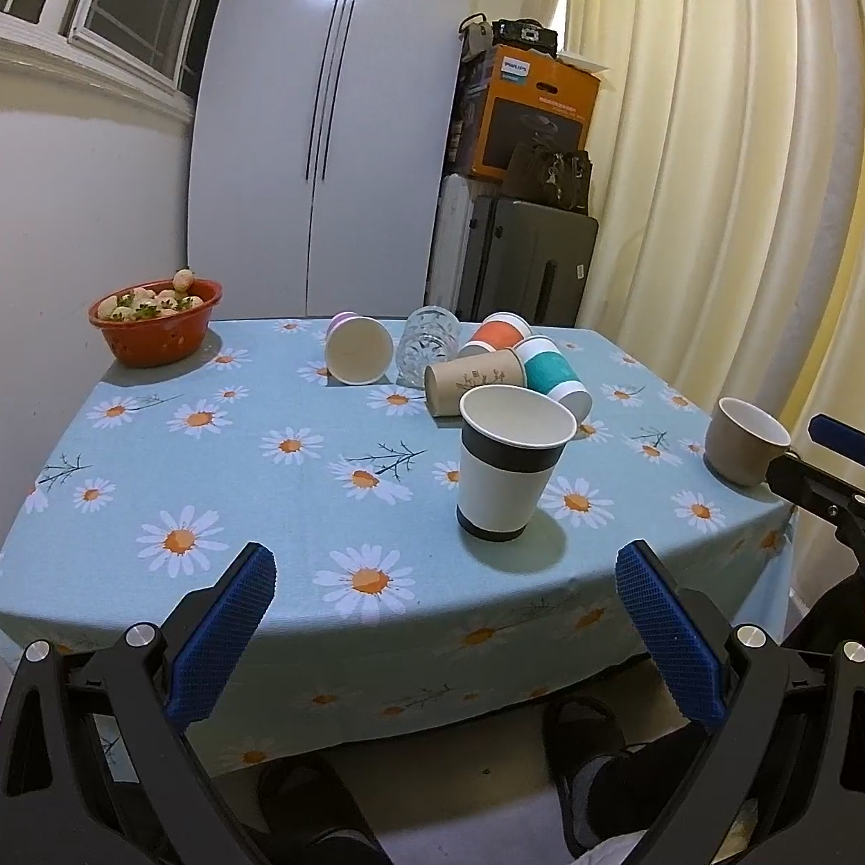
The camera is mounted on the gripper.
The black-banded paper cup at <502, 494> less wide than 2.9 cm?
Nope
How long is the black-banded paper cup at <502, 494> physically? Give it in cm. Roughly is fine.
Roughly 11 cm
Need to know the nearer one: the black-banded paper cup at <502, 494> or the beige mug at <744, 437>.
The black-banded paper cup
